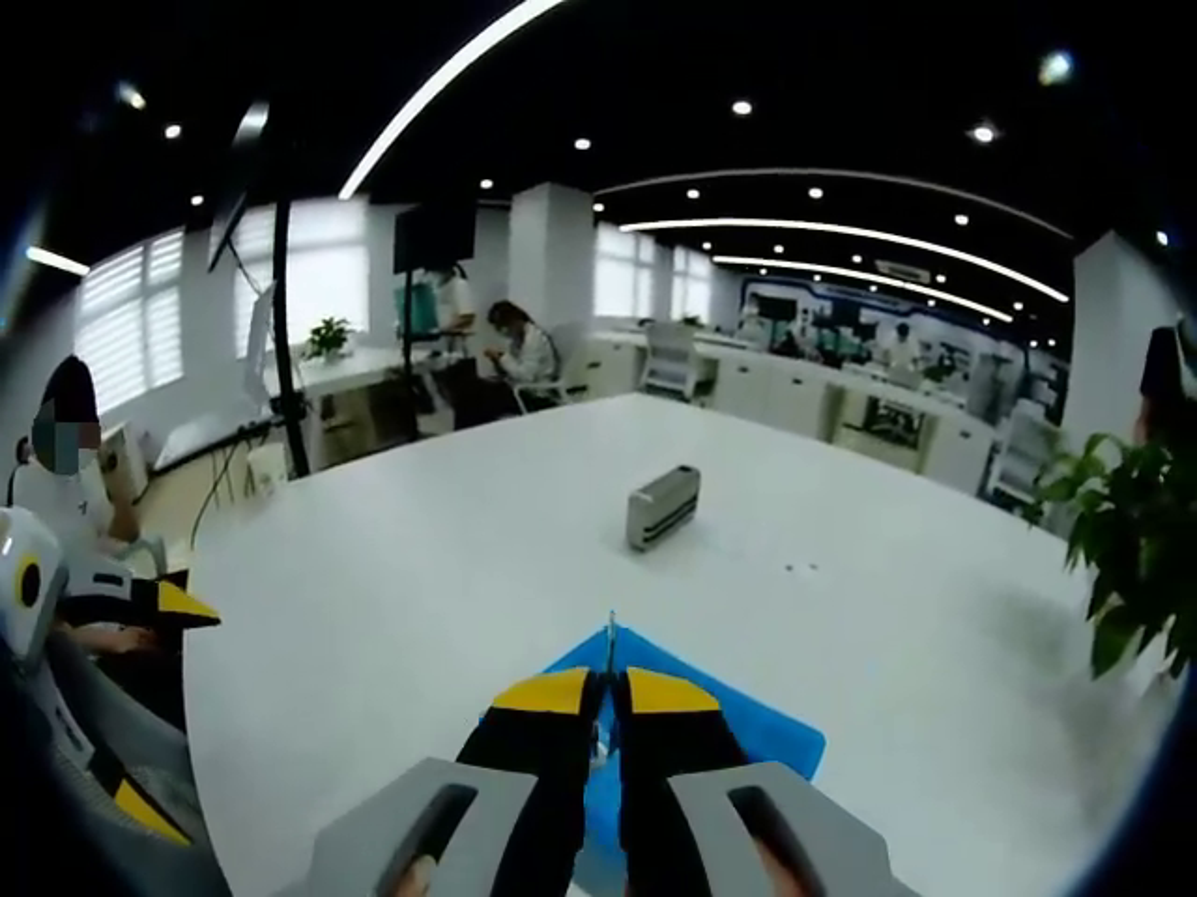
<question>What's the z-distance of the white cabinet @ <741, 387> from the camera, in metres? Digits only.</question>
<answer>2.575</answer>
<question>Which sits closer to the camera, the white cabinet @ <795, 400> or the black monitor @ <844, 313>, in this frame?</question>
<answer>white cabinet</answer>
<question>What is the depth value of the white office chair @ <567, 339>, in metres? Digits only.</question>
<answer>2.509</answer>
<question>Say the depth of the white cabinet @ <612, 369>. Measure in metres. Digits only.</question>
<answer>3.407</answer>
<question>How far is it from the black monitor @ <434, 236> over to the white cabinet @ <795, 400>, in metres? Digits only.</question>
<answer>2.298</answer>
